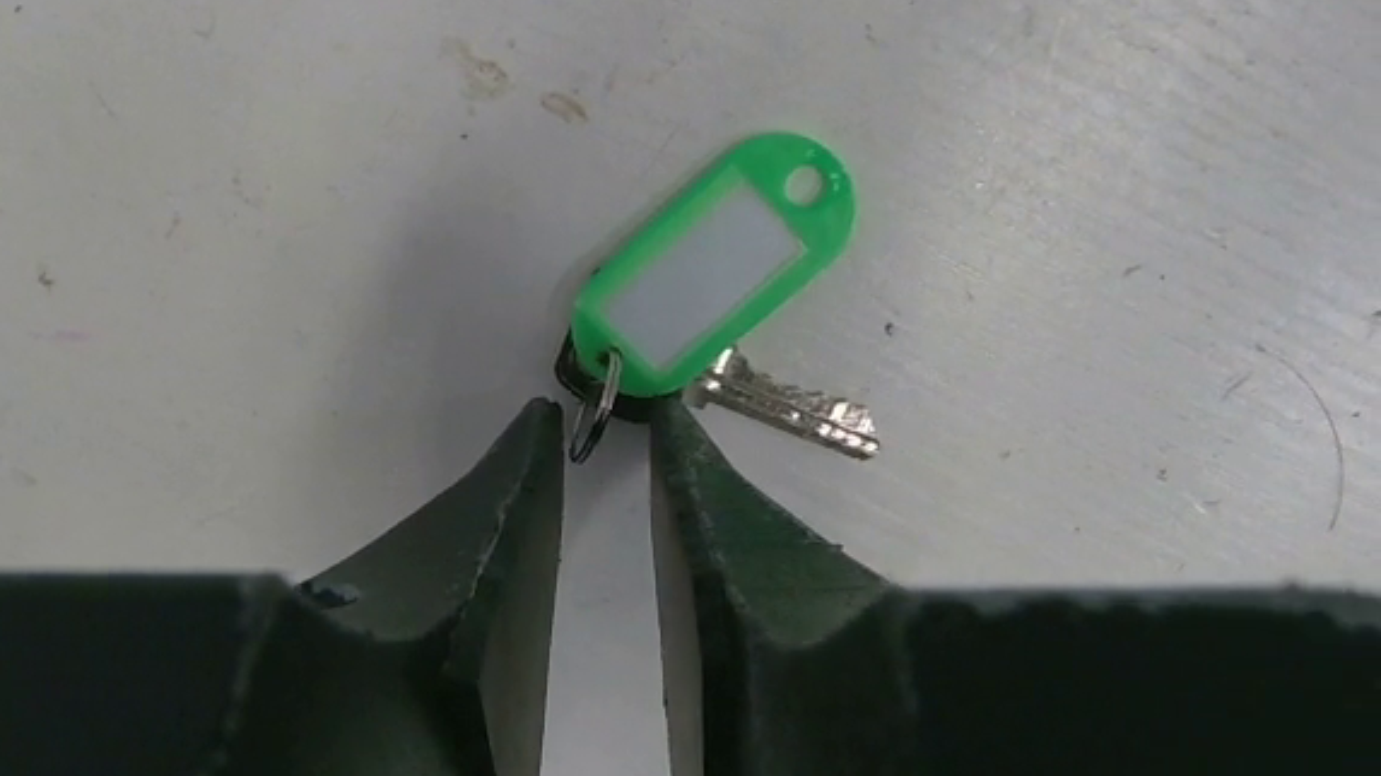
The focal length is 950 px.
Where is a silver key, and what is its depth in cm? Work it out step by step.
Pixel: (791, 410)
Endpoints: (708, 374), (877, 431)
Span in the image = sqrt((877 - 708)^2 + (431 - 374)^2) = 178 px
True span ≈ 2.8 cm
Depth = focal length * true span / span in the image = 950 * 2.8 / 178 = 14.9 cm
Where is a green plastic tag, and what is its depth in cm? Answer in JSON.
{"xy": [719, 266], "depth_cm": 14.2}
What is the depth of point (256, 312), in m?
0.153
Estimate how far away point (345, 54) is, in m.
0.139
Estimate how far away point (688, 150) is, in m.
0.138
